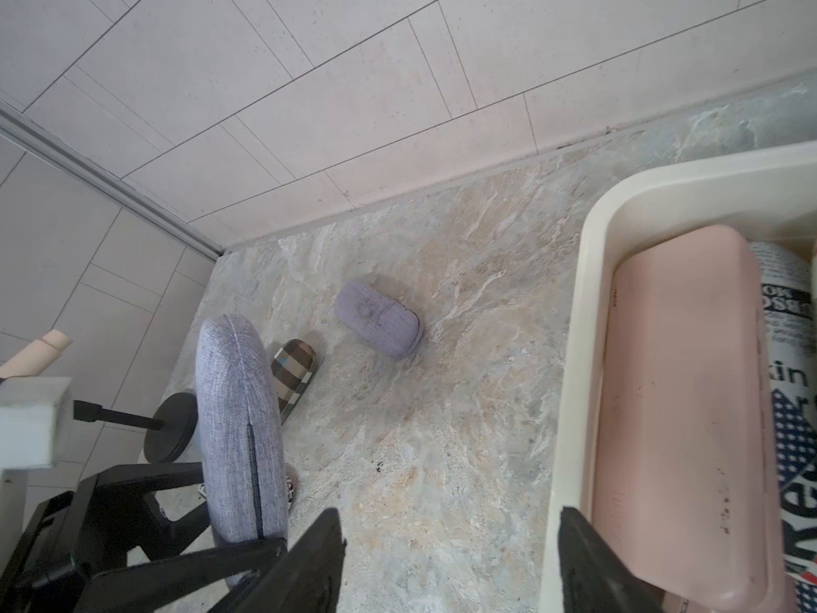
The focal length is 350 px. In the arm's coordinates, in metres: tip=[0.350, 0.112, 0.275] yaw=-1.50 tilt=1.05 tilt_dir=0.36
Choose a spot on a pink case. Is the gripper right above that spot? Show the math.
Pink case: at (681, 424)
Going straight down, the gripper lands at: (582, 536)
Gap right in the image: about 0.073 m
Gap up in the image: about 0.040 m
Image right, in the arm's axes = (cos(yaw), sin(yaw)) = (cos(-1.50), sin(-1.50)) = (0.071, -0.997)
Image up, in the arm's axes = (-sin(yaw), cos(yaw)) = (0.997, 0.071)
Move = gap right * image right + gap up * image up = 0.073 * (0.071, -0.997) + 0.040 * (0.997, 0.071) = (0.045, -0.070) m
Goal = tip + move = (0.350, 0.112) + (0.045, -0.070) = (0.395, 0.042) m
Distance to move = sqrt(0.045^2 + (-0.070)^2) = 0.083 m
Lined up (within 0.02 m)? 0.083 >= 0.02, so no
